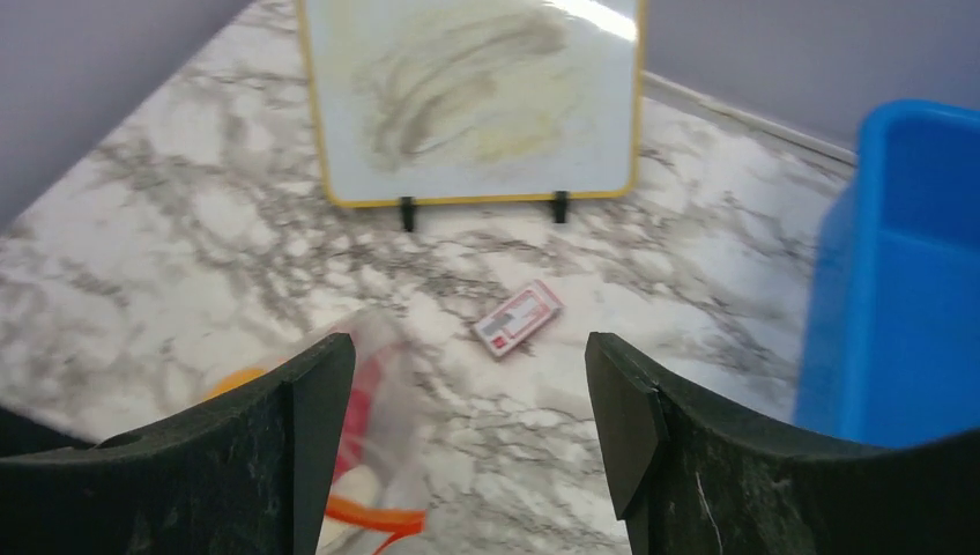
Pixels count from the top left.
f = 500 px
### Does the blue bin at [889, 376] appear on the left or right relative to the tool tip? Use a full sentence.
With the gripper as reference, the blue bin at [889, 376] sits to the right.

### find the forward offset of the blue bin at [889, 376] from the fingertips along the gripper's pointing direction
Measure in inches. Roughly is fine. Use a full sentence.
The approach-axis offset between the TCP and the blue bin at [889, 376] is 5 inches.

